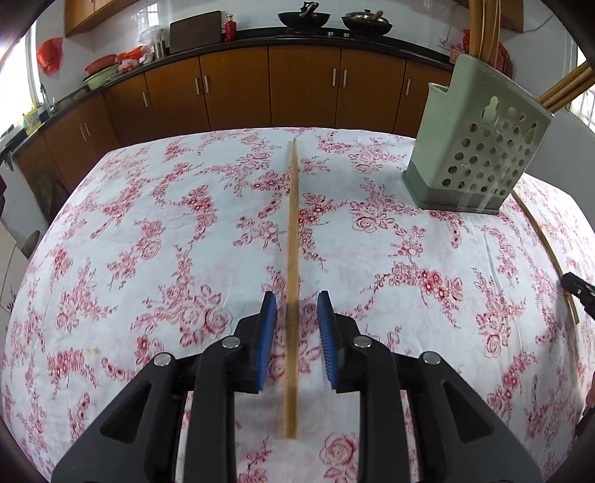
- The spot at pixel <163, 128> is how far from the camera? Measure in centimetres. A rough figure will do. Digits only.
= 115
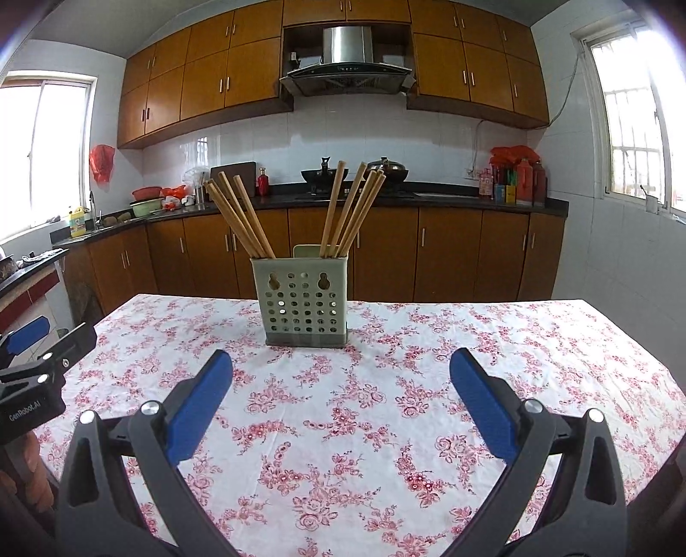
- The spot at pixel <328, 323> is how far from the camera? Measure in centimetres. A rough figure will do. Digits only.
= 37
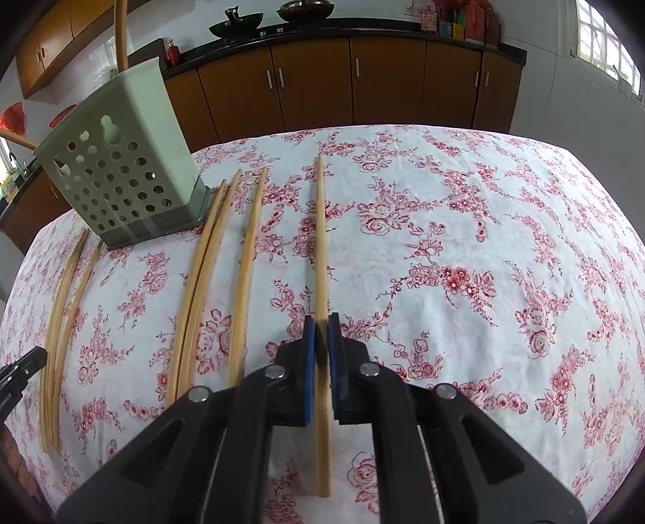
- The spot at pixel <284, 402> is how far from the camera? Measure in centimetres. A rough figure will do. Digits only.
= 7
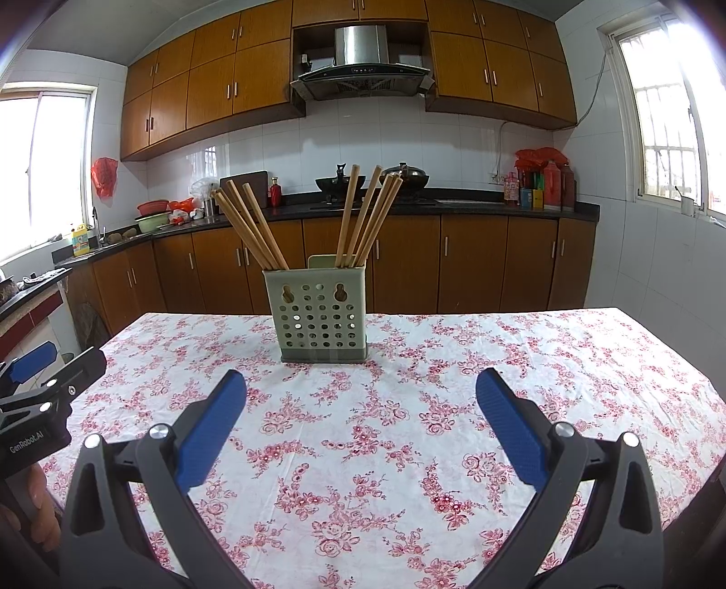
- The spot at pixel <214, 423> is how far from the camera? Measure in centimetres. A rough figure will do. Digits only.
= 8
